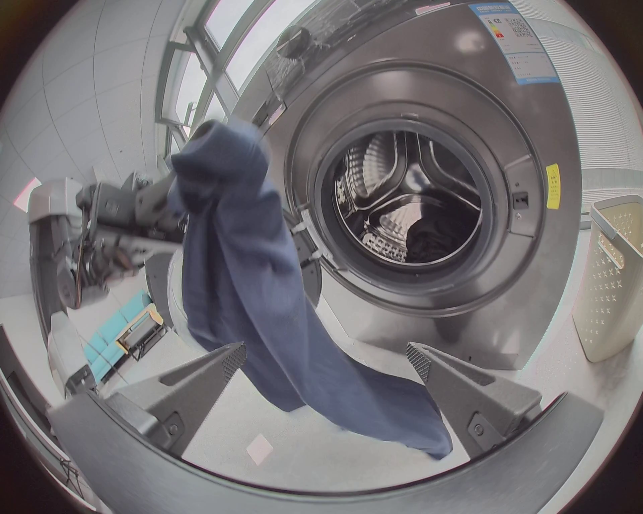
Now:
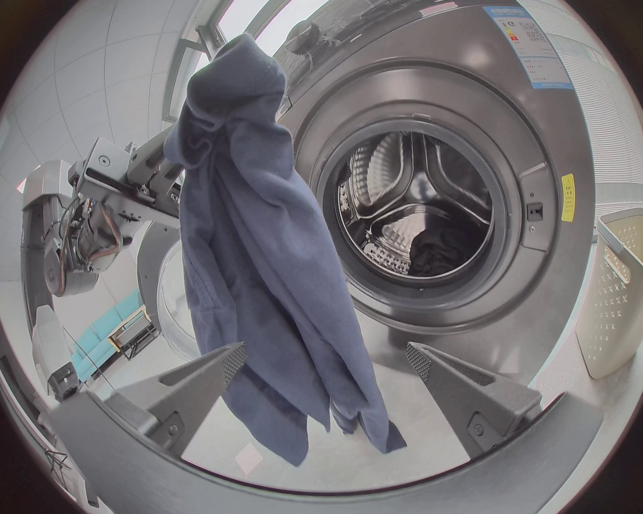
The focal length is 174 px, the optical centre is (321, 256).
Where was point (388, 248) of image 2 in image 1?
[386, 237]
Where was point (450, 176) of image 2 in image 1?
[444, 166]
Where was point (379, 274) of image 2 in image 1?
[378, 262]
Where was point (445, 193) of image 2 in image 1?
[440, 183]
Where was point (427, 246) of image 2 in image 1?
[422, 234]
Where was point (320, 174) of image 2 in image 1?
[317, 172]
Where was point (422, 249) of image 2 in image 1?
[417, 237]
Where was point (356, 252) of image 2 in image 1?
[355, 243]
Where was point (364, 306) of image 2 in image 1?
[363, 293]
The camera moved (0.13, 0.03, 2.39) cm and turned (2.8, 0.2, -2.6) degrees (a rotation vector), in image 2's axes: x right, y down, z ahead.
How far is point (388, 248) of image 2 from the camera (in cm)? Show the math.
Match in image 1: (386, 237)
Lens distortion: small
Corrected for the turn = (386, 237) rotated by (-2.8, -0.2, 2.6) degrees = (386, 249)
Disparity in x = 386 - 388 = -2 px, too small to triangulate
Estimated depth ≈ 60.9 cm
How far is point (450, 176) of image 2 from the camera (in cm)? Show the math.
Match in image 1: (444, 166)
Lens distortion: too large to triangulate
Estimated depth ≈ 36.3 cm
